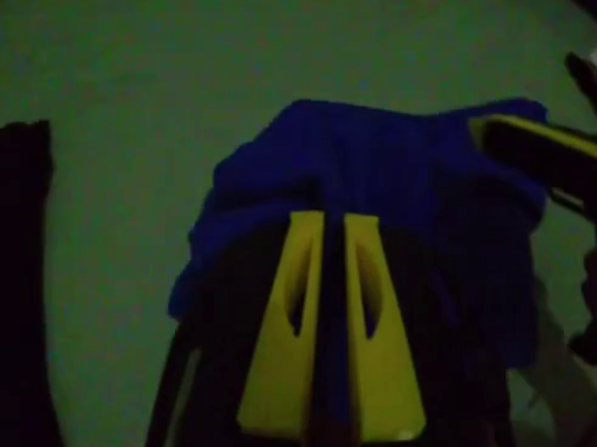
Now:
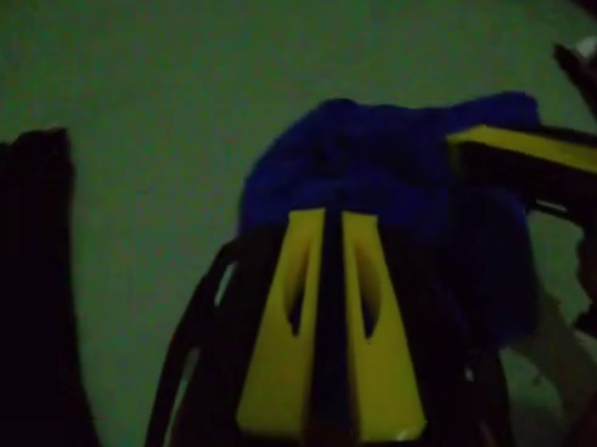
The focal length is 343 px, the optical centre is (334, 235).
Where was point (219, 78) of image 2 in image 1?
[212, 72]
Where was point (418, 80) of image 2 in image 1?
[422, 83]
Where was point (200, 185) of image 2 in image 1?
[183, 184]
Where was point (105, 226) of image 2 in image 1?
[83, 223]
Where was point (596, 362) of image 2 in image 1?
[591, 387]
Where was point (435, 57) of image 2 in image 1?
[442, 60]
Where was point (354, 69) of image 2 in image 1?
[355, 69]
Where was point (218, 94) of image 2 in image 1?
[210, 89]
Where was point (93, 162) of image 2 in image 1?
[76, 155]
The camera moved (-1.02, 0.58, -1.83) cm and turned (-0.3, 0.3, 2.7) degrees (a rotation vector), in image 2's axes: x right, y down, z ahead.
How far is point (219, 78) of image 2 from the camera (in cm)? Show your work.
In image 1: (212, 72)
Lens distortion: too large to triangulate
Depth by eye ≈ 32.4 cm
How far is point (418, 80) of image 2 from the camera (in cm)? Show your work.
In image 1: (422, 83)
Lens distortion: too large to triangulate
Depth by eye ≈ 37.7 cm
